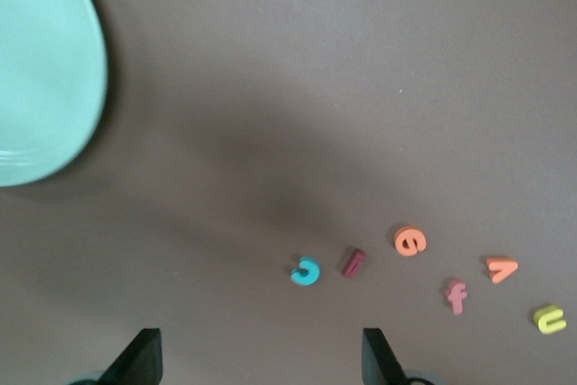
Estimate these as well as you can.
How much does the wrist need to advance for the fingertips to be even with the round mint-green plate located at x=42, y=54? No need to be exact. Reply in plain English. I'd say 112mm.
The round mint-green plate: lateral and vertical shift needed to align the TCP? No need to be exact. Reply in plain English. The offset is 164mm left and 157mm up.
